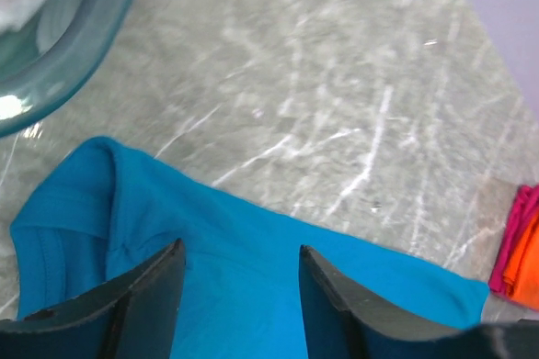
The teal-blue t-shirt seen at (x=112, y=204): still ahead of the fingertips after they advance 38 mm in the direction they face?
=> Yes.
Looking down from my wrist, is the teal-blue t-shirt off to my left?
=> Yes.
